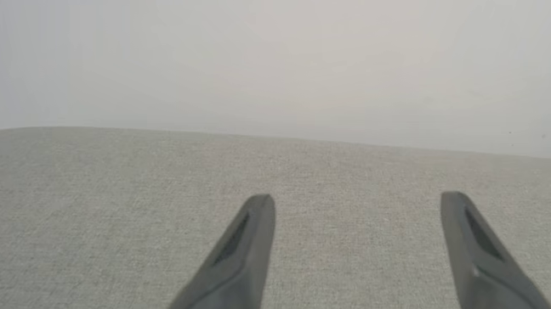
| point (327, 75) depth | 25.5 in |
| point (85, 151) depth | 17.9 in |
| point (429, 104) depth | 25.8 in |
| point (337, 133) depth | 27.1 in |
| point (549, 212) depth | 13.2 in |
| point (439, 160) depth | 17.1 in |
